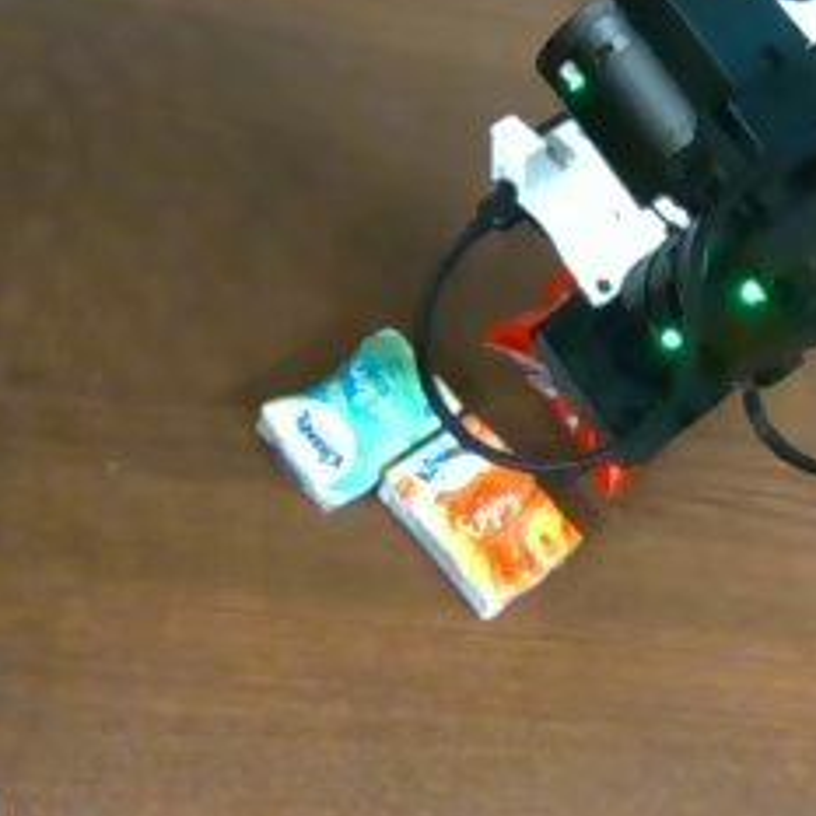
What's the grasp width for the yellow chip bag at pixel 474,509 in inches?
approximately 2.1 inches

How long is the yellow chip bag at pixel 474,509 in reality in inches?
approximately 2.9 inches

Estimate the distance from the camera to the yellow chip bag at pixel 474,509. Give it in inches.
approximately 19.0 inches

